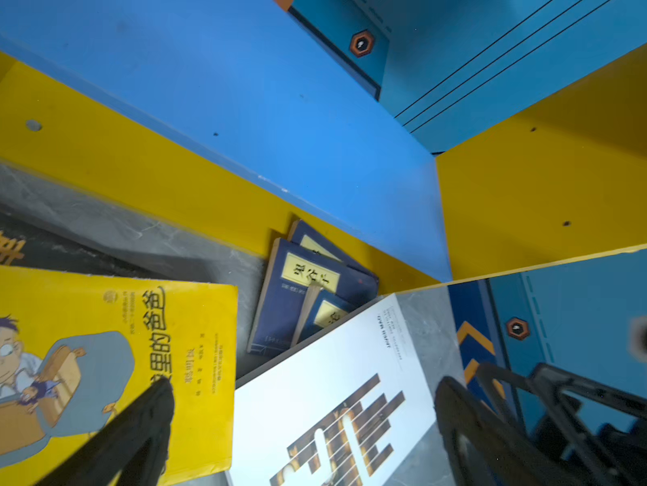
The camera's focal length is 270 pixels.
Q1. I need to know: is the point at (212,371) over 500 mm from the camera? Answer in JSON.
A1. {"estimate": false}

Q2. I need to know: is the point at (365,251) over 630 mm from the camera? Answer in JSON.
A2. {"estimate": false}

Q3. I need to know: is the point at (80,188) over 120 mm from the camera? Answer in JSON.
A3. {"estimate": true}

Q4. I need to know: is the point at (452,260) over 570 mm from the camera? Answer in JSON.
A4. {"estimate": false}

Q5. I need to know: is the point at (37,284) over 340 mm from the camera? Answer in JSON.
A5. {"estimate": false}

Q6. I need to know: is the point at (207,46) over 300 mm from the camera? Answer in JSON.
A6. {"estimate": false}

